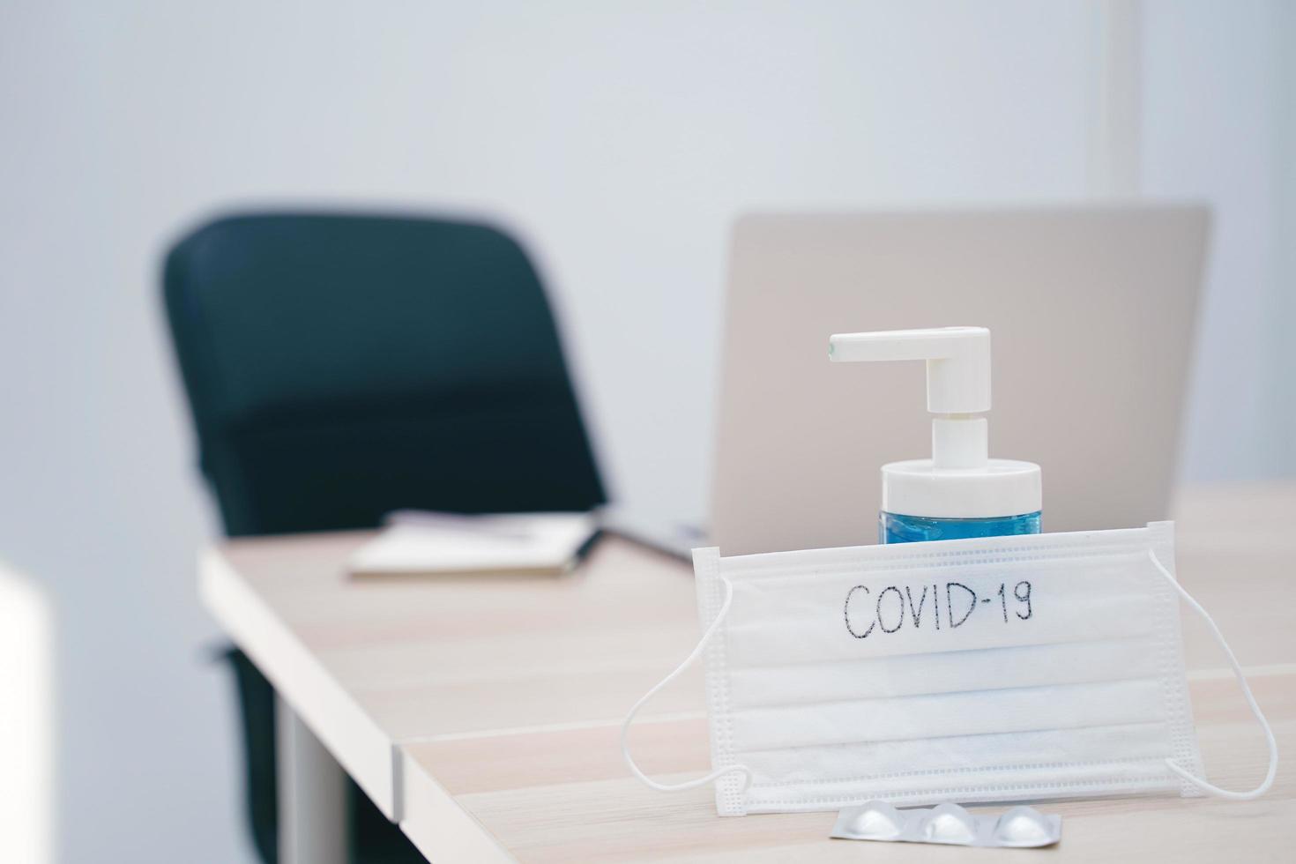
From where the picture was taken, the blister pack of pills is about 0.701 meters away.
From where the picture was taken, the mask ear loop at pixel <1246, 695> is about 0.733 meters away.
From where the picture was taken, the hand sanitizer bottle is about 0.755 meters away.
